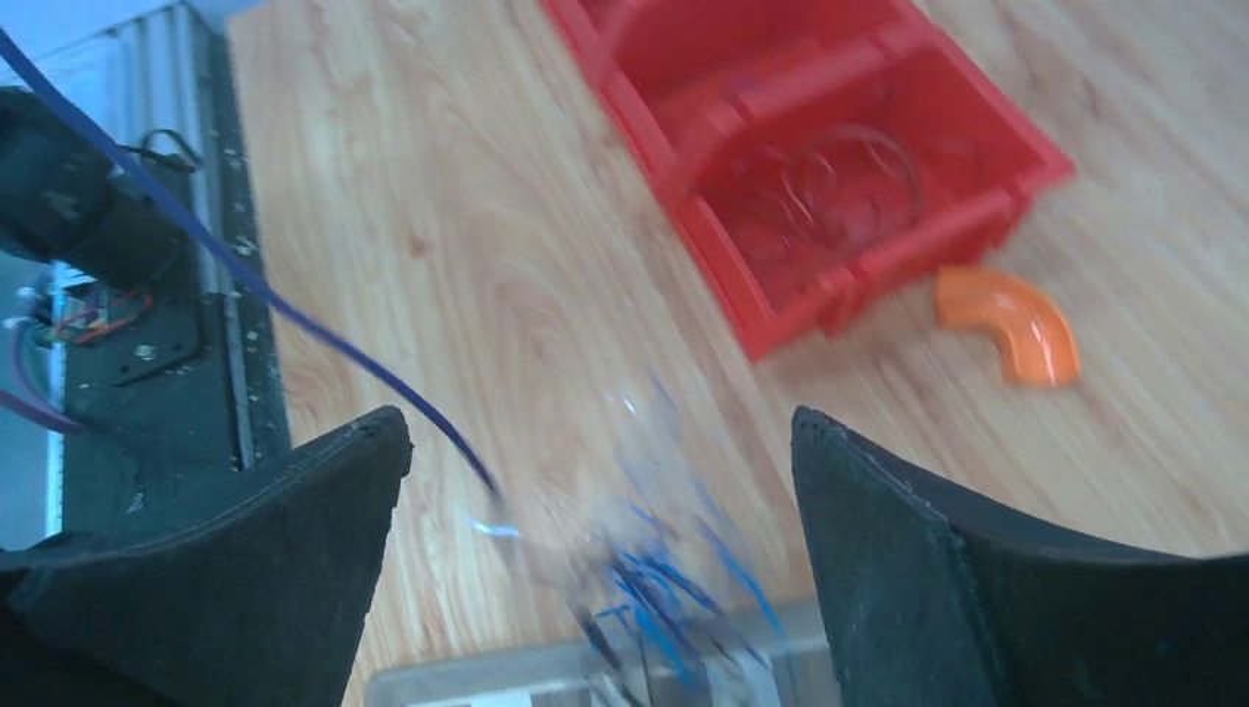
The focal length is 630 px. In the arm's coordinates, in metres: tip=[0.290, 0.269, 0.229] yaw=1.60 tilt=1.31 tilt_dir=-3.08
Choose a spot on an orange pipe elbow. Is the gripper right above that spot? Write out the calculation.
Orange pipe elbow: pixel (990, 302)
Spot straight below the gripper: (662, 547)
Error right in the picture ≈ 0.192 m
Error up in the picture ≈ 0.125 m
Picture right, in the arm's axes = (cos(yaw), sin(yaw)) = (cos(1.60), sin(1.60)) = (-0.029, 1.000)
Picture up, in the arm's axes = (-sin(yaw), cos(yaw)) = (-1.000, -0.029)
Move = error right × picture right + error up × picture up = 0.192 × (-0.029, 1.000) + 0.125 × (-1.000, -0.029) = (-0.131, 0.188) m
Target = tip + move = (0.290, 0.269) + (-0.131, 0.188) = (0.159, 0.457) m
Distance to move = √((-0.131)² + 0.188²) = 0.229 m
Lined up (within 0.02 m)? 0.229 ≥ 0.02, so no
